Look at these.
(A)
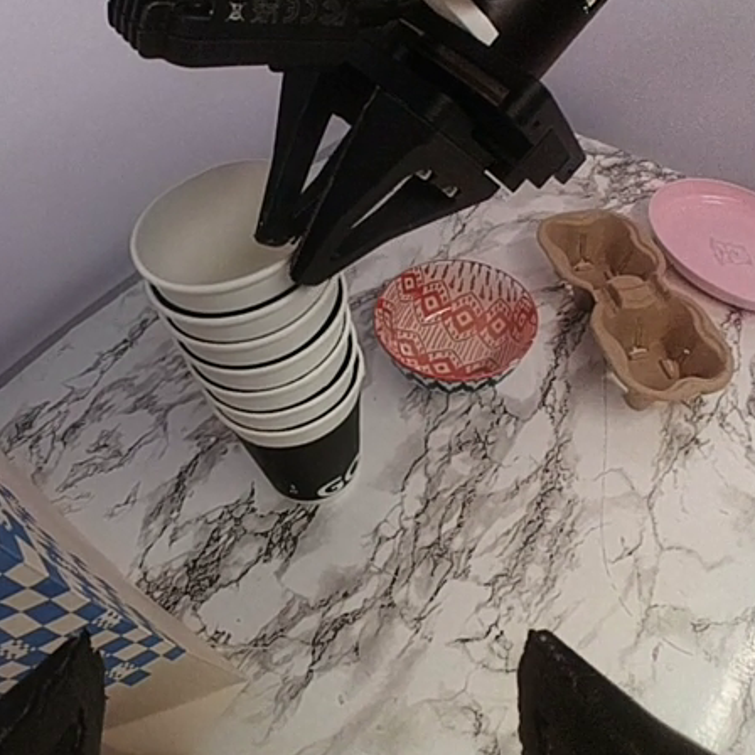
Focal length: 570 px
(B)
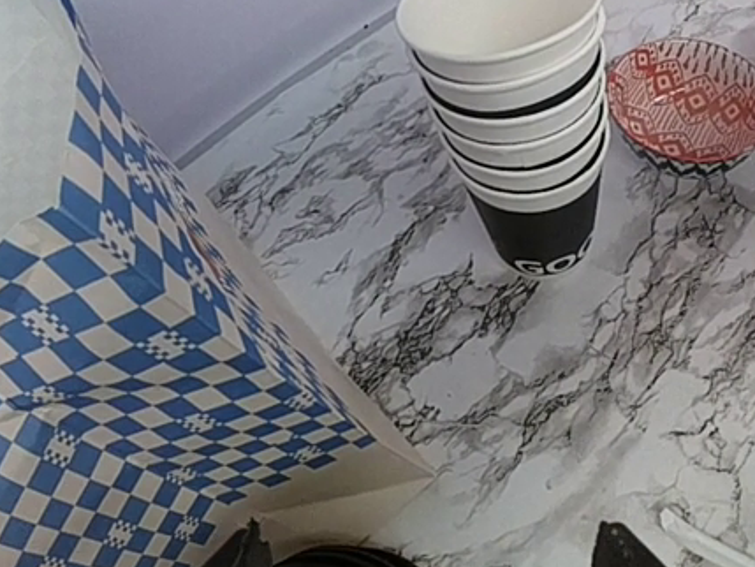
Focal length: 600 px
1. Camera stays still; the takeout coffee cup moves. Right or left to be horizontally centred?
left
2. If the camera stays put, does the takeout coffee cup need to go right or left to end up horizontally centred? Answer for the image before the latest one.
right
